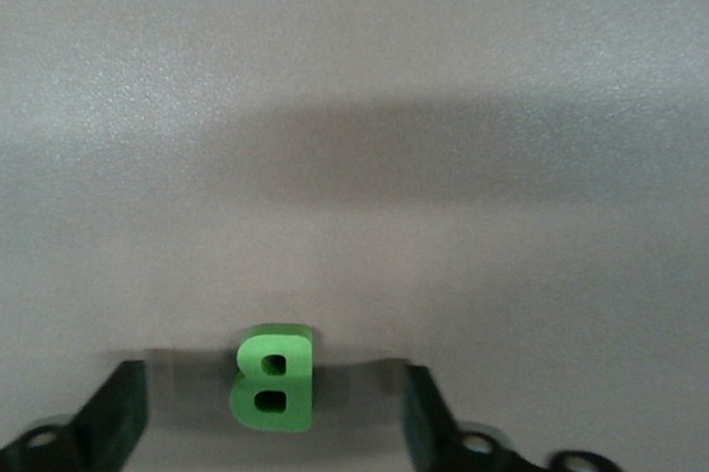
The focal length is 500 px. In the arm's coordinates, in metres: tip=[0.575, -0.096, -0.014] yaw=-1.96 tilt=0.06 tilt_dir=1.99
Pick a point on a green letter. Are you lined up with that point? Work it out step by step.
Green letter: pixel (271, 395)
Spot straight below the gripper: (274, 392)
Error right in the picture ≈ 0.000 m
Error up in the picture ≈ 0.007 m
Picture right, in the arm's axes = (cos(yaw), sin(yaw)) = (cos(-1.96), sin(-1.96)) = (-0.379, -0.925)
Picture up, in the arm's axes = (-sin(yaw), cos(yaw)) = (0.925, -0.379)
Move = error right × picture right + error up × picture up = 0.000 × (-0.379, -0.925) + 0.007 × (0.925, -0.379) = (0.006, -0.003) m
Target = tip + move = (0.575, -0.096) + (0.006, -0.003) = (0.581, -0.099) m
Distance to move = √(0.006² + (-0.003)²) = 0.007 m
Lined up (within 0.02 m)? 0.007 < 0.02, so yes
